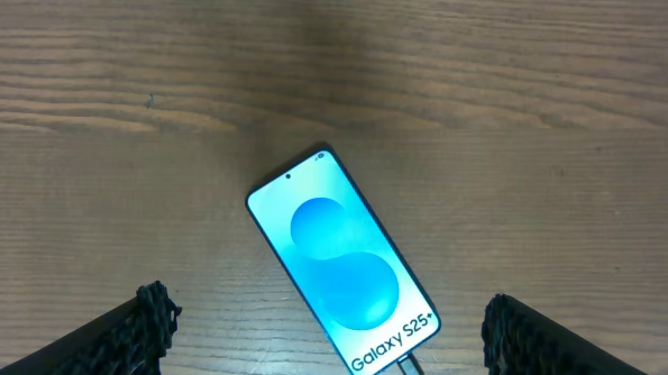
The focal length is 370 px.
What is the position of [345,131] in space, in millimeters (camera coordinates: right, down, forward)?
(9, -43, 281)

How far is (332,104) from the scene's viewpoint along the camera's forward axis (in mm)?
283

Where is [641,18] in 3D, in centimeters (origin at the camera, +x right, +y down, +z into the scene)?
(26.2, -14.4, 31.1)

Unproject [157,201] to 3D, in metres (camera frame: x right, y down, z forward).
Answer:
(-0.129, 0.010, 0.265)

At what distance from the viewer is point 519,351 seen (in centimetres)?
8.1

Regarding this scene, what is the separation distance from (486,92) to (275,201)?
188 mm

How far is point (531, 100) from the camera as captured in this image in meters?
0.295

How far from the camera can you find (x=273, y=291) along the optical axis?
0.264 m

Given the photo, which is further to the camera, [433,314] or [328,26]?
[328,26]

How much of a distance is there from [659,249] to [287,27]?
34.2cm

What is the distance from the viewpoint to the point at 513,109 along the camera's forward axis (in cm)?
29.3

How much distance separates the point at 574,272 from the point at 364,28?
0.251 meters

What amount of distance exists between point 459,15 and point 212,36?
20.0cm

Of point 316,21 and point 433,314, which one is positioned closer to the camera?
point 433,314

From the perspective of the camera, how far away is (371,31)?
0.292 m

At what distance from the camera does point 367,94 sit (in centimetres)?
28.6

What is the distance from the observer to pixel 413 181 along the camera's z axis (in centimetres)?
28.1

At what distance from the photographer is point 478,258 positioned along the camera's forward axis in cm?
27.7

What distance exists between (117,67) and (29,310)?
185mm

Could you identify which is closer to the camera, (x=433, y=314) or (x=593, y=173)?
(x=433, y=314)

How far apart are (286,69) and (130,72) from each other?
0.119 metres
